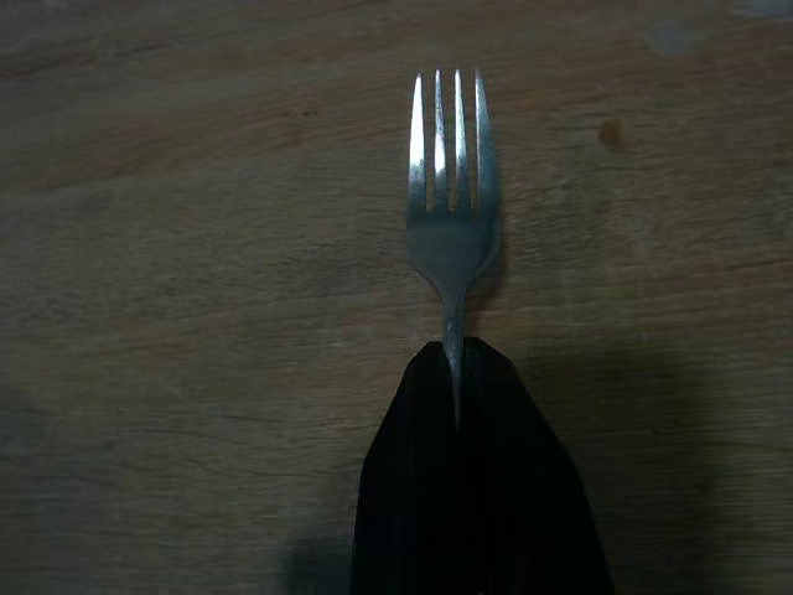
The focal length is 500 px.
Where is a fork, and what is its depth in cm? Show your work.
Position in the image: (452, 238)
Edge pixels: (408, 247), (497, 247)
Size in pixels = 497 - 408 = 89 px
Real size: about 2.0 cm
Distance from the camera = focal length * real size / size in pixels = 500 * 2.0 / 89 = 11.2 cm
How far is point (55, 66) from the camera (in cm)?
21.7
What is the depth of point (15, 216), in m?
0.169
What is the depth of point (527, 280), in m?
0.121
